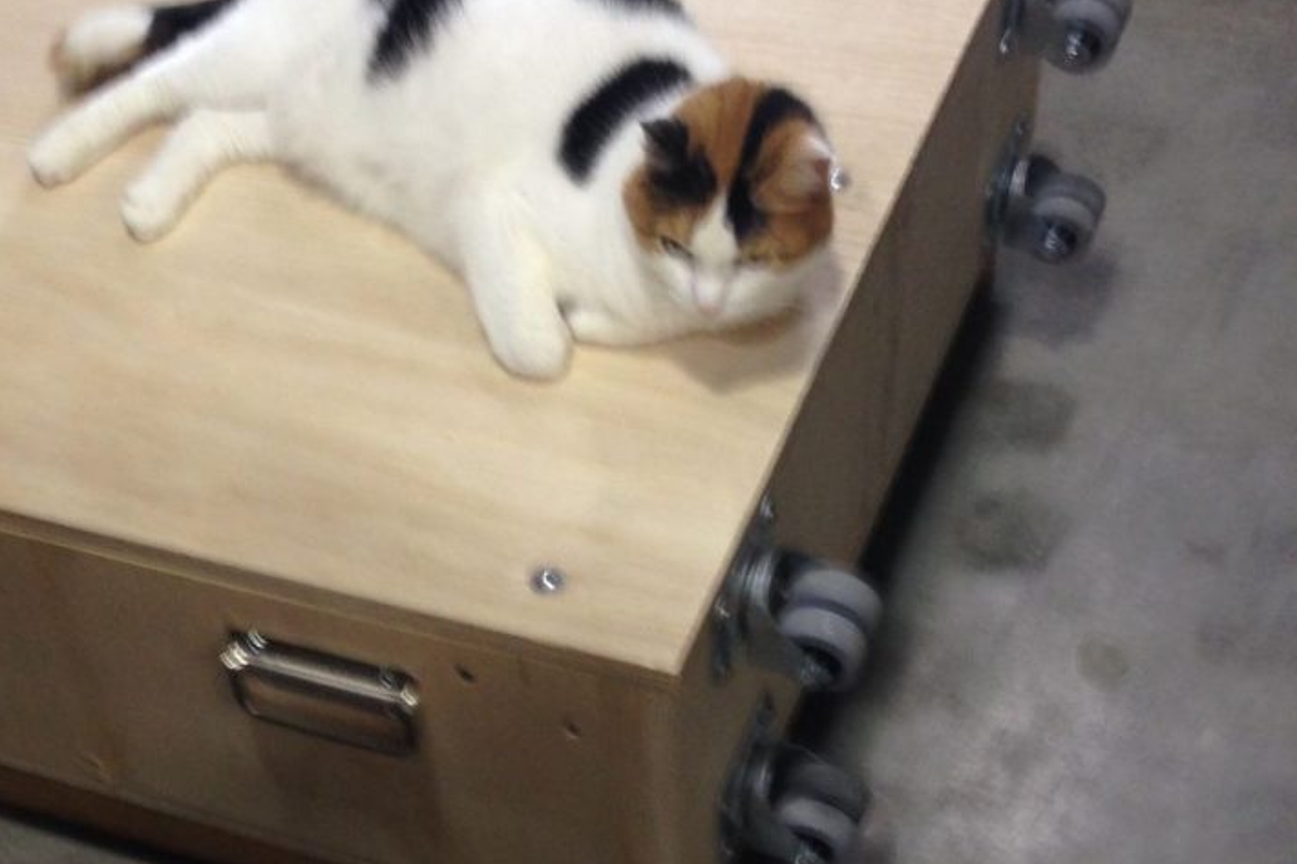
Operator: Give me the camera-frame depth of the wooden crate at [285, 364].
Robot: ~200.4 cm.
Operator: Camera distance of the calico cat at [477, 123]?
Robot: ~201.8 cm.
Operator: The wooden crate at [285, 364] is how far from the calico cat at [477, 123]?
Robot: ~18.6 cm.
